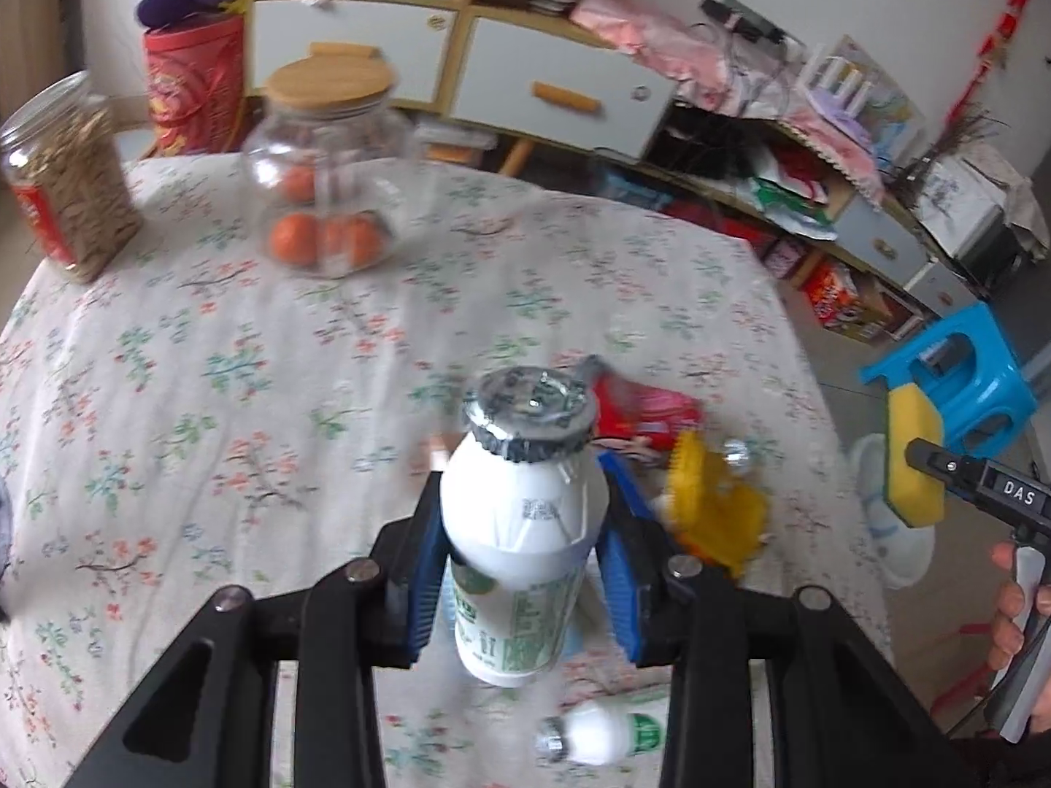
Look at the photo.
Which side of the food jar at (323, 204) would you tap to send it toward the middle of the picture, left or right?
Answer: left
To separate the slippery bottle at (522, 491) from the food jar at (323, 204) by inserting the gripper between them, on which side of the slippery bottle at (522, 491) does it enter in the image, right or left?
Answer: left
